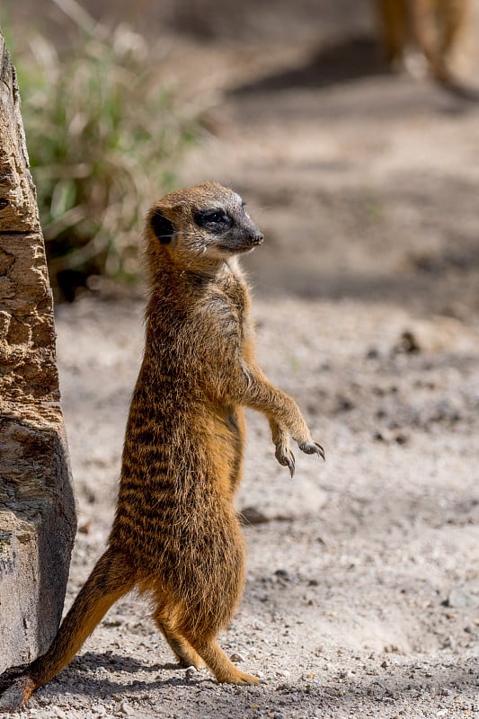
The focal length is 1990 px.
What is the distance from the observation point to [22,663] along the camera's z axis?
468 cm

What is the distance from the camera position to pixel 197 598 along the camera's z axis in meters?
4.92

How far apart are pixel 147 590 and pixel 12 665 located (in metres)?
0.55

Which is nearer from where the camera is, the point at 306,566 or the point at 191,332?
the point at 191,332

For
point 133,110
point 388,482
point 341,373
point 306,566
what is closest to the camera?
point 306,566

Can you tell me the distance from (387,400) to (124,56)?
455 cm

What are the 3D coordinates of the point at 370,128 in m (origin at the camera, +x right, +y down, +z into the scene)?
(1.18, -2.09, 17.94)

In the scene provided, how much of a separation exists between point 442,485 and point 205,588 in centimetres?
326

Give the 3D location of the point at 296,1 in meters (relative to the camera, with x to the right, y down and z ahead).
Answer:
(0.72, -4.53, 25.17)

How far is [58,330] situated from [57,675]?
6.06 meters

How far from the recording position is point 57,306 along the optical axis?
1164 cm

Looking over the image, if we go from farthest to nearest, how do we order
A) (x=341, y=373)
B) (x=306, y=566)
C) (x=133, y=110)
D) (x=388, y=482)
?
1. (x=133, y=110)
2. (x=341, y=373)
3. (x=388, y=482)
4. (x=306, y=566)

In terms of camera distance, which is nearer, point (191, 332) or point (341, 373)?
point (191, 332)

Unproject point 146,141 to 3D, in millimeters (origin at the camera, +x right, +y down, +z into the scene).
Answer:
(-583, -1358, 12398)

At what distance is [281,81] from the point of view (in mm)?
21141

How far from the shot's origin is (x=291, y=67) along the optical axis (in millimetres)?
21812

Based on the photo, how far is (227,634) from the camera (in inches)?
229

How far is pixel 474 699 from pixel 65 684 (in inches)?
40.4

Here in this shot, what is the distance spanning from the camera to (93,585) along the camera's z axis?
4957 mm

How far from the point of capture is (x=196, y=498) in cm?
500

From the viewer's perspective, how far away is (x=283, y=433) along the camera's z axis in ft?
17.9

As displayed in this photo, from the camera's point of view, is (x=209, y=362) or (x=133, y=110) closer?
(x=209, y=362)

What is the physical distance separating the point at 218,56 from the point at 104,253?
11358mm
